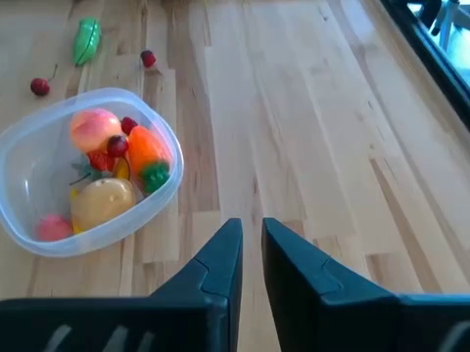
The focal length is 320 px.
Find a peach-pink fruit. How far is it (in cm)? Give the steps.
Pixel: (94, 126)
Edges: (69, 135), (119, 122)
Size in the image = √((119 − 69)² + (135 − 122)²) = 52 px
True size ≈ 5.2 cm
Depth = focal length × true size / size in the image = 320 × 5.2 / 52 = 32.0 cm
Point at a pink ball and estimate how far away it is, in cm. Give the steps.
Pixel: (55, 225)
Edges: (36, 227), (70, 227)
Size in the image = 70 − 36 = 34 px
True size ≈ 3.0 cm
Depth = focal length × true size / size in the image = 320 × 3.0 / 34 = 28.2 cm
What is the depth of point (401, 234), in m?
0.318
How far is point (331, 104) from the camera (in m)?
0.421
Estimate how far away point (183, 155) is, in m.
0.371
